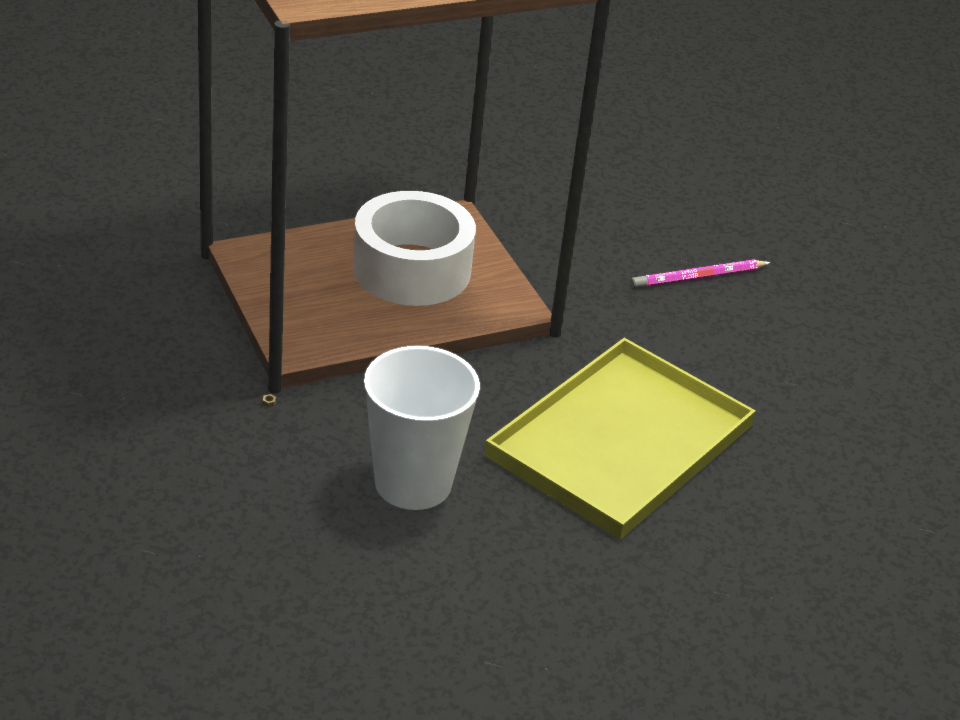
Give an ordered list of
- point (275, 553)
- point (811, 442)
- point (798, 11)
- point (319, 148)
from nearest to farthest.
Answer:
1. point (275, 553)
2. point (811, 442)
3. point (319, 148)
4. point (798, 11)

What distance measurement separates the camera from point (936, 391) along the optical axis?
150.0 centimetres

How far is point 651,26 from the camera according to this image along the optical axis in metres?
1.96

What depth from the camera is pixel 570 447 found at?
139.8 cm

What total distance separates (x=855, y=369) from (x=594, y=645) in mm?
411

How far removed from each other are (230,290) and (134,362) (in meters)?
0.11

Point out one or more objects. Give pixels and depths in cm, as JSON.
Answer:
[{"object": "pencil", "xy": [696, 273], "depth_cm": 158.9}, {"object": "cup", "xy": [412, 442], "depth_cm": 127.7}]

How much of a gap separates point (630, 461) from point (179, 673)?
15.78 inches

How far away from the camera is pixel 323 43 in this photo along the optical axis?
1.87 meters

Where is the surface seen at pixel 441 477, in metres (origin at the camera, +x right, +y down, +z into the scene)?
(-0.029, 0.087, 1.314)

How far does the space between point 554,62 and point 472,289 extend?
0.44 meters

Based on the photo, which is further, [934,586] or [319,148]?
[319,148]

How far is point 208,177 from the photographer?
1501mm

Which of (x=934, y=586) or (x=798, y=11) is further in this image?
(x=798, y=11)

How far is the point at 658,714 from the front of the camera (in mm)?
1199

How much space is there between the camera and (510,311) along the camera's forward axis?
1.51 m

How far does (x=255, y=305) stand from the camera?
4.875ft

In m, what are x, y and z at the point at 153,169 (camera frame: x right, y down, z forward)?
(-0.305, -0.178, 1.656)
